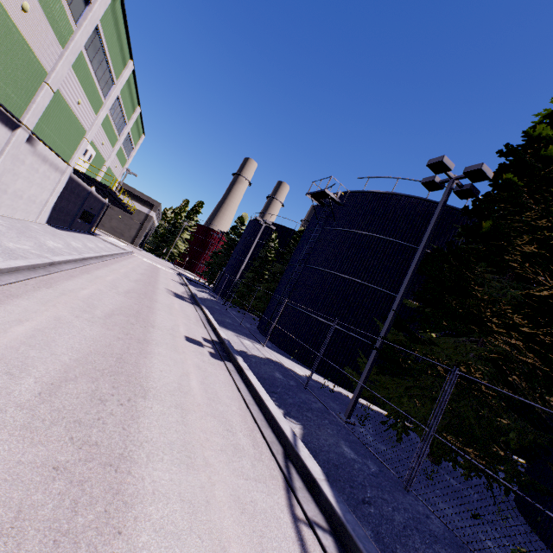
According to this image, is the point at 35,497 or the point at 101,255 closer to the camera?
the point at 35,497

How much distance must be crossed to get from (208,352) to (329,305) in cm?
931

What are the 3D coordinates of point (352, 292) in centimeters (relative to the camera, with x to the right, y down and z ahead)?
(466, 97, 1686)

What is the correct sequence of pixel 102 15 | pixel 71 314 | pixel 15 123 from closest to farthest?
pixel 71 314 → pixel 15 123 → pixel 102 15

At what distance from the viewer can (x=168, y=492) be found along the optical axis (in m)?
3.48

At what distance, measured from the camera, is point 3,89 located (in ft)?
40.3

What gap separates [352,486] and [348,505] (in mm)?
651

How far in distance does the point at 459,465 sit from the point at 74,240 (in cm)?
2719

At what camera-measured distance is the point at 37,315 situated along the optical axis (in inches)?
255

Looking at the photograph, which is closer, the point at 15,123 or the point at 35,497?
the point at 35,497

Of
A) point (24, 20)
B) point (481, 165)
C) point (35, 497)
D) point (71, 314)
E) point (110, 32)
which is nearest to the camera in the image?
point (35, 497)

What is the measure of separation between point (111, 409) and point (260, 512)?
2.78 meters

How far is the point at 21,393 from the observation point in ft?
12.8

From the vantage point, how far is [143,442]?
4.12m

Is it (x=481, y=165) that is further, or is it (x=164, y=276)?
(x=164, y=276)

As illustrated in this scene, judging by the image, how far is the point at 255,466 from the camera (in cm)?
489

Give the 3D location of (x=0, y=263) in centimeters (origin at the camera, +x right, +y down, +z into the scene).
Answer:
(-785, -38, 786)

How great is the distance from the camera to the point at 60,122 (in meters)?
17.7

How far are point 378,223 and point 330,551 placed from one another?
54.1ft

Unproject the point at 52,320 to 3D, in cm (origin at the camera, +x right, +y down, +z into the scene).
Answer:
(-538, 105, 664)

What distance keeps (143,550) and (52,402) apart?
2.52m

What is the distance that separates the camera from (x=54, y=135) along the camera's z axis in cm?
1789

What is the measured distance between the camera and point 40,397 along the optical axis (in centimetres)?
400
